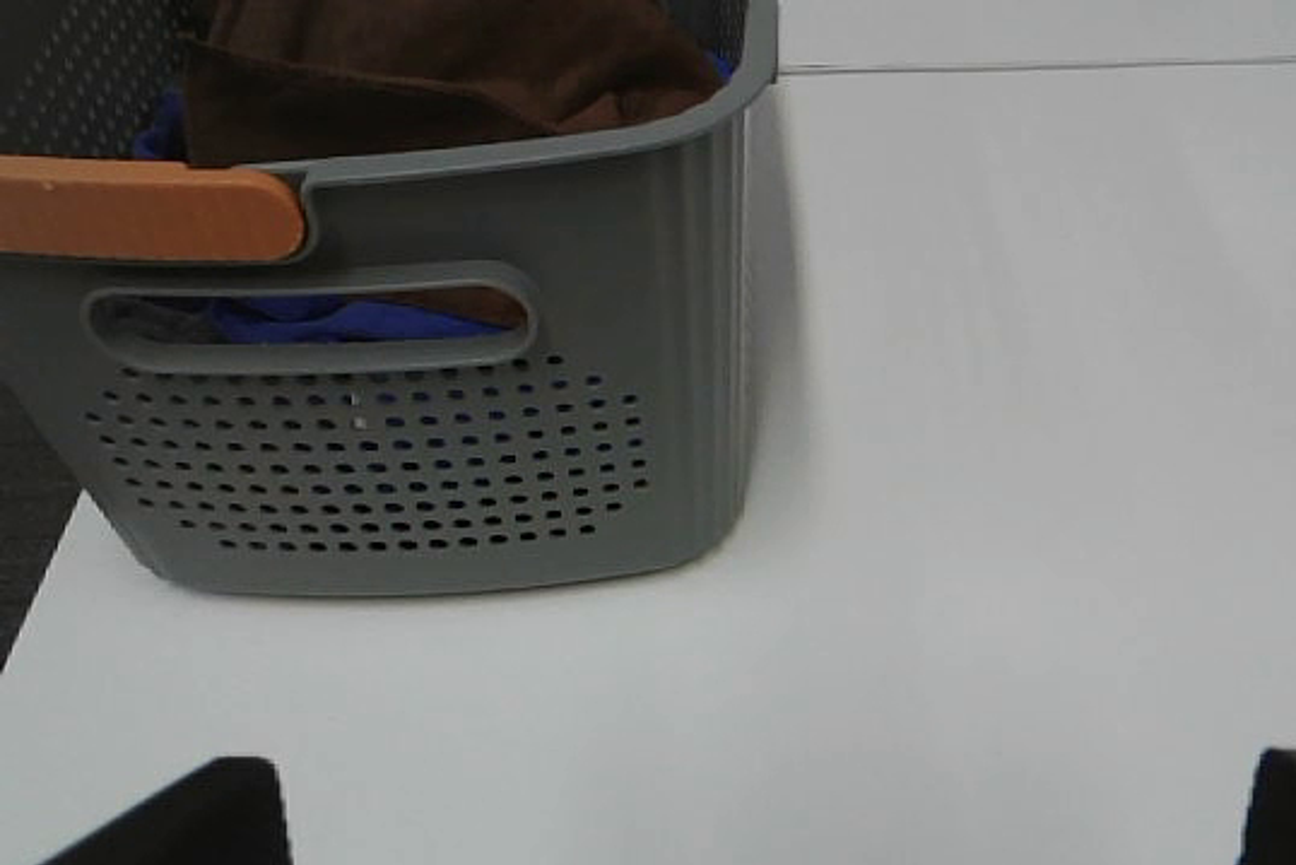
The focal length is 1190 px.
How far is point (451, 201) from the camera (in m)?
0.299
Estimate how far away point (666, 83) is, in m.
0.518
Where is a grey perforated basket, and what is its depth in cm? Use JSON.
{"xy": [569, 446], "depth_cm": 38.3}
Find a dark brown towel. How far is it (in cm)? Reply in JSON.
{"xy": [297, 78], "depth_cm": 42.8}
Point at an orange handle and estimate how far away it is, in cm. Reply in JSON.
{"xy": [109, 210], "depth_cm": 28.9}
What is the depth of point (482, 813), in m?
0.384
